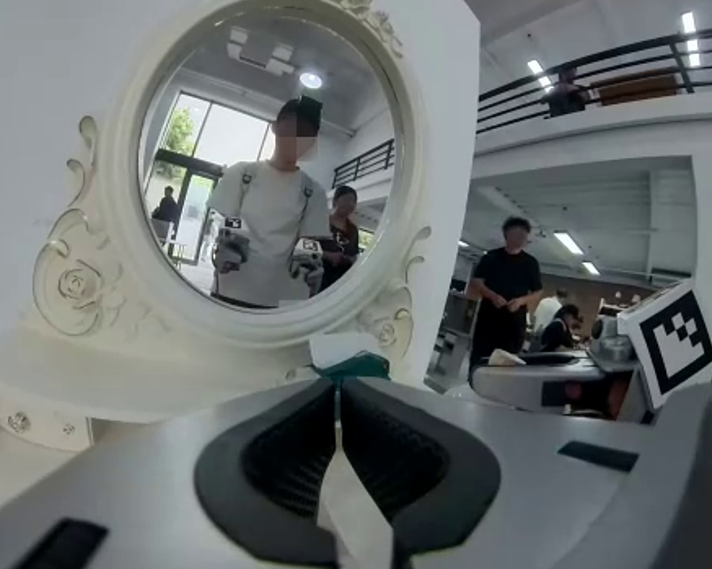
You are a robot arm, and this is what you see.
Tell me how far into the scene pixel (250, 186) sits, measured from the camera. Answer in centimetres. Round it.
Depth: 35 cm.
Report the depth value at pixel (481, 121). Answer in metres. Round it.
Pixel (481, 121) sits about 2.84 m away.
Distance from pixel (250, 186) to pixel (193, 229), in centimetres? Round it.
That's roughly 11 cm.
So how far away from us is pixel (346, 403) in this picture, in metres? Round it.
0.10 m or so.
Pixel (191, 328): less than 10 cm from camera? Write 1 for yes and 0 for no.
0
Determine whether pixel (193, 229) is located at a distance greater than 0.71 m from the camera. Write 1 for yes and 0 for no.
0
